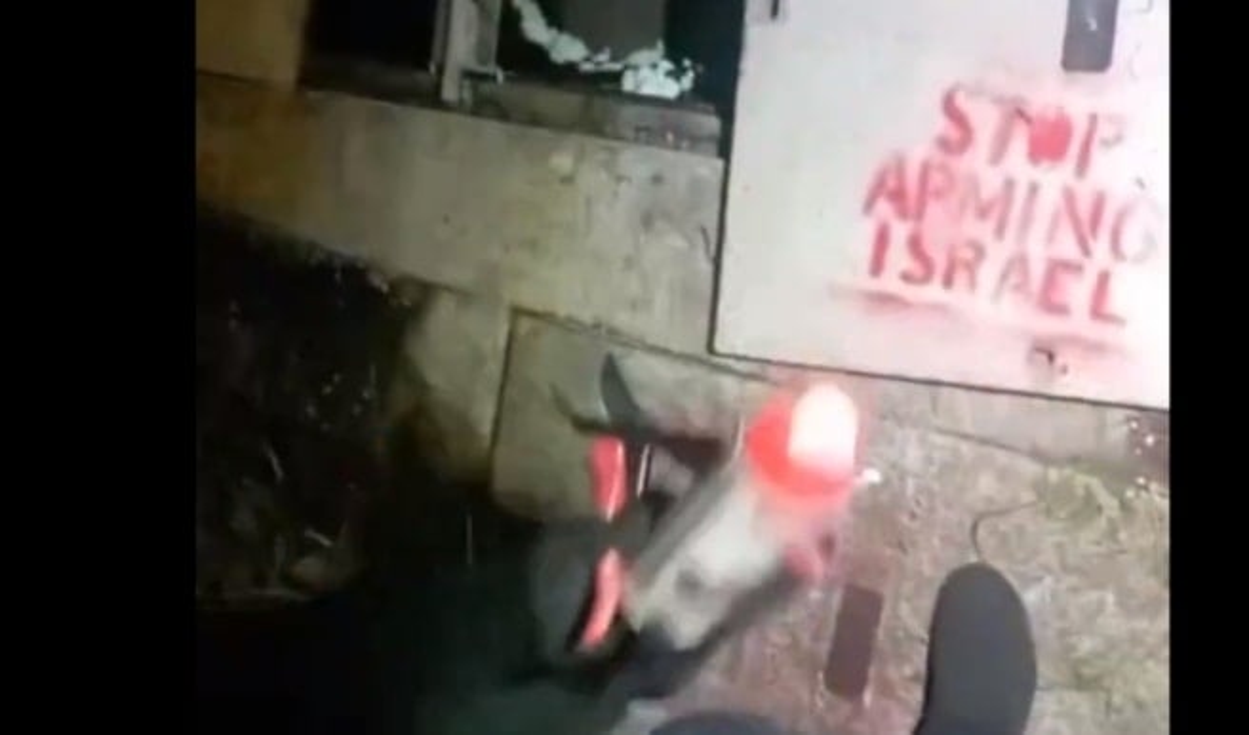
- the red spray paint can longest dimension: 0.19m.
